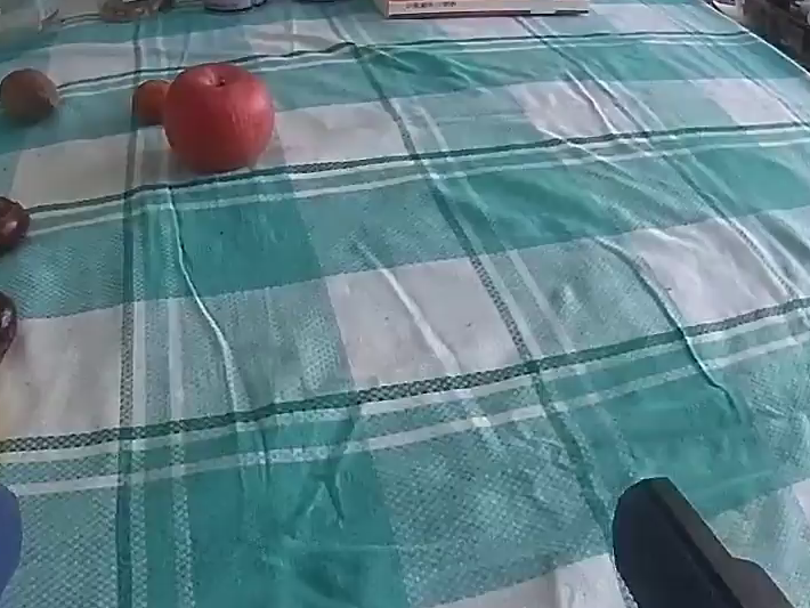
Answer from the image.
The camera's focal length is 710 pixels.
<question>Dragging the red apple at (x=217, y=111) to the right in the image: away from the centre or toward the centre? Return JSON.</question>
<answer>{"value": "toward the centre"}</answer>
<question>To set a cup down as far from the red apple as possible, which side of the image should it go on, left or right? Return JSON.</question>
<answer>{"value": "right"}</answer>
